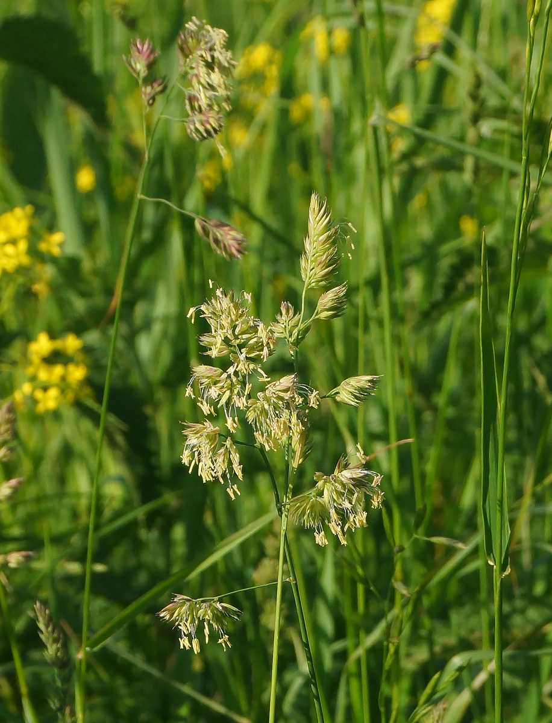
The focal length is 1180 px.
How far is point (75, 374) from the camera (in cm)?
40.3
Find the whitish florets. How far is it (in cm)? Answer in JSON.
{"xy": [205, 78], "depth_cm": 26.0}
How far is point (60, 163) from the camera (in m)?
0.521
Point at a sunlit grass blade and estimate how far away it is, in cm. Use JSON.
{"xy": [490, 429], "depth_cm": 26.0}
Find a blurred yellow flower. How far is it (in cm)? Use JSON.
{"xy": [53, 373], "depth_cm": 40.2}
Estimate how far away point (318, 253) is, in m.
0.236
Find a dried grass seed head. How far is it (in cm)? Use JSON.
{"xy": [198, 616], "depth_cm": 24.0}
